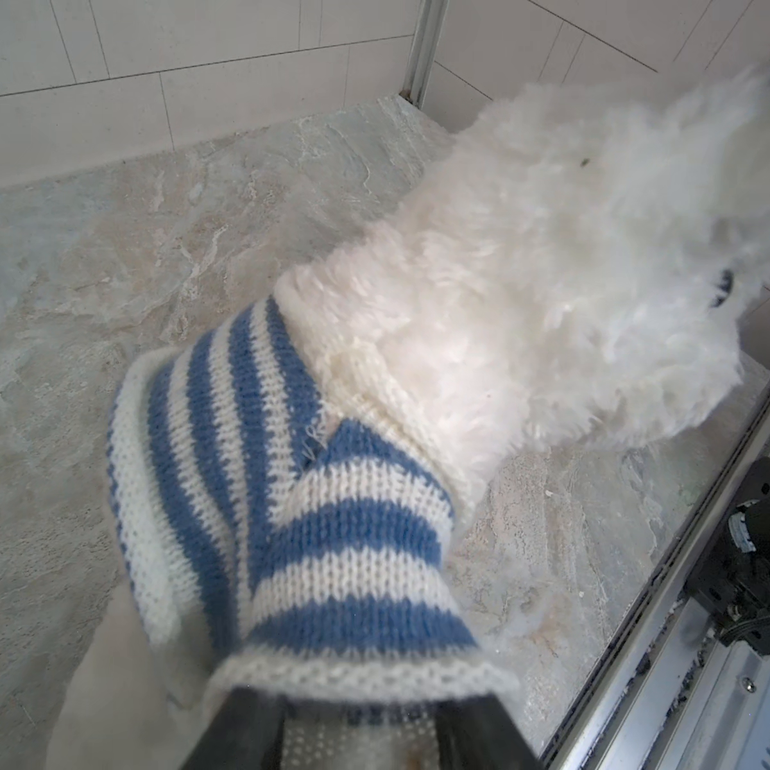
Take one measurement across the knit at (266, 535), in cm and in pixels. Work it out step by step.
Actual span: about 6.9 cm
Opposite edges: (131, 582), (436, 478)
Span in the image = sqrt((436 - 131)^2 + (582 - 478)^2) = 322 px
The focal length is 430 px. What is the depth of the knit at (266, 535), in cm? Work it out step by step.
Depth = focal length * actual span / span in the image = 430 * 6.9 / 322 = 9.2 cm
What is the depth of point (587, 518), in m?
0.396
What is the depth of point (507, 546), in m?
0.368
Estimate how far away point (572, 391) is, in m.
0.117
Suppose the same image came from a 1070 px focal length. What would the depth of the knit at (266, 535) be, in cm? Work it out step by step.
Depth = focal length * actual span / span in the image = 1070 * 6.9 / 322 = 22.9 cm
